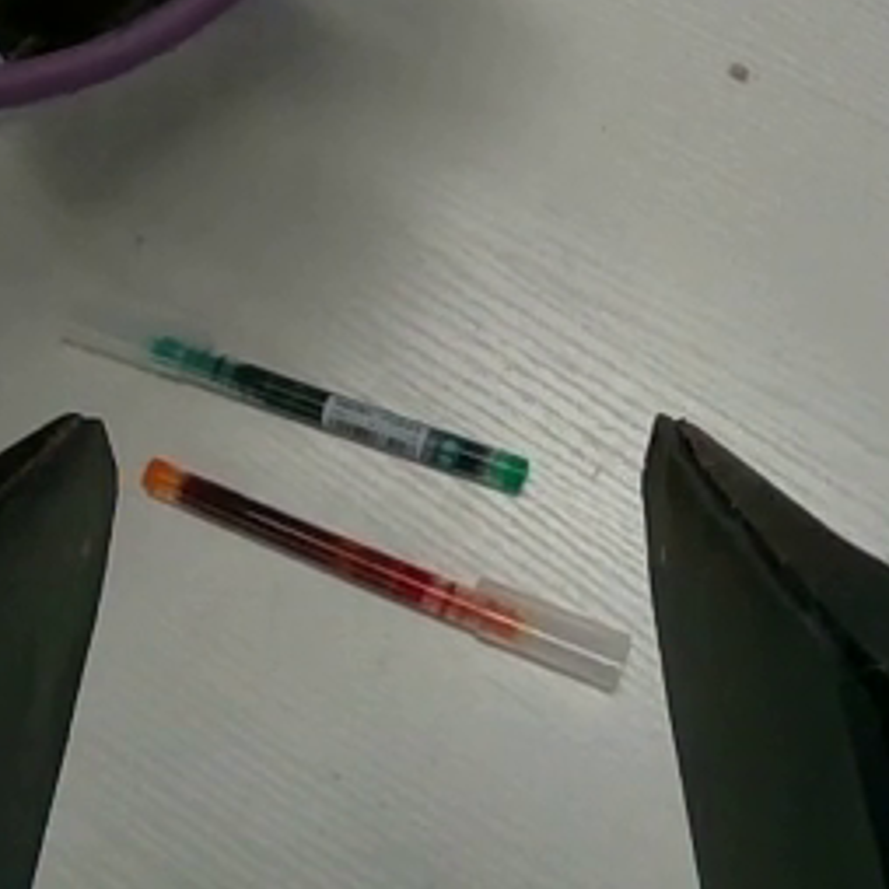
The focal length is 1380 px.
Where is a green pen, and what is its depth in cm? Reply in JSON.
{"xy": [159, 351], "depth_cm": 39.9}
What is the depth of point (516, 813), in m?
0.354
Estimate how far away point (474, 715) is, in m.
0.363
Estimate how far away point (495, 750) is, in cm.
36.0
